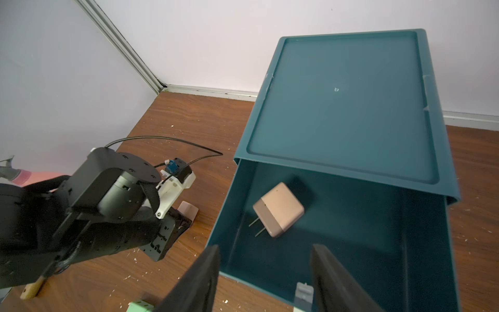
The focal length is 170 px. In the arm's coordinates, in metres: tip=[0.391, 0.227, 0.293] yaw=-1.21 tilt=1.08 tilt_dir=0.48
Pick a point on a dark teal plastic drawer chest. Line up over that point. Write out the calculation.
Dark teal plastic drawer chest: pixel (351, 107)
Going straight down, the gripper lands at: (270, 265)
Gap right in the image ~ 0.094 m
Gap up in the image ~ 0.137 m
Image right, in the arm's axes = (cos(yaw), sin(yaw)) = (cos(-1.21), sin(-1.21)) = (0.353, -0.936)
Image up, in the arm's axes = (-sin(yaw), cos(yaw)) = (0.936, 0.353)
Move = gap right * image right + gap up * image up = 0.094 * (0.353, -0.936) + 0.137 * (0.936, 0.353) = (0.161, -0.040) m
Goal = tip + move = (0.391, 0.227) + (0.161, -0.040) = (0.552, 0.187) m
Length of the move = sqrt(0.161**2 + (-0.040)**2) = 0.166 m
Already lined up (within 0.02 m)? 0.166 >= 0.02, so no
